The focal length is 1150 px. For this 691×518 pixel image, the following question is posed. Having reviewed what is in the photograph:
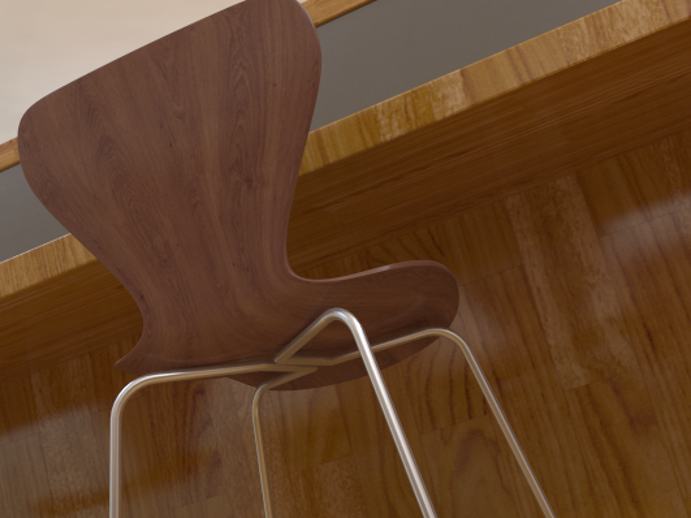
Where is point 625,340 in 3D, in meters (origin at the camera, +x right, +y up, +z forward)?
(0.40, -0.12, 1.64)

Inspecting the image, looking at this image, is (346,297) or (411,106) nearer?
(346,297)

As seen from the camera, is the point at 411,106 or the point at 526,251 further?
the point at 526,251

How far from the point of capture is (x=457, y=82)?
1307mm

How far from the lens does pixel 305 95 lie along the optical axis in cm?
117

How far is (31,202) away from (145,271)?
1049 mm

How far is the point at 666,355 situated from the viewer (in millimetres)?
1617

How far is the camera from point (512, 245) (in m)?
1.73

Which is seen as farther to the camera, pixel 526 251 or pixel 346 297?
pixel 526 251

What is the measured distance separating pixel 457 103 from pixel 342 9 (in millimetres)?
697

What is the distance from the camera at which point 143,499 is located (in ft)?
6.49

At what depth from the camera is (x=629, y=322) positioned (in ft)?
5.39

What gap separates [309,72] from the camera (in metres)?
1.17

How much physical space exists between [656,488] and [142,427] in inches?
34.2

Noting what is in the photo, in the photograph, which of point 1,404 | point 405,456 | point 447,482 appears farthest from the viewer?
point 1,404

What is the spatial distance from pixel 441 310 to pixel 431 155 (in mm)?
196

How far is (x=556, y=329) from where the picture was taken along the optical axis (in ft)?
5.55

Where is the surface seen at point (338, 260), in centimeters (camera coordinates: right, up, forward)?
(-1, 0, 186)

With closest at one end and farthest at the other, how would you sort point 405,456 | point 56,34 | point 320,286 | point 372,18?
1. point 405,456
2. point 320,286
3. point 372,18
4. point 56,34

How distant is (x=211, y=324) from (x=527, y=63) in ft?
1.48

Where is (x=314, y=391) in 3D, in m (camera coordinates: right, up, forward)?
(-0.05, -0.21, 1.86)

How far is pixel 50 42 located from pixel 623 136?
301 inches

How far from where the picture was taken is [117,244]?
1254mm
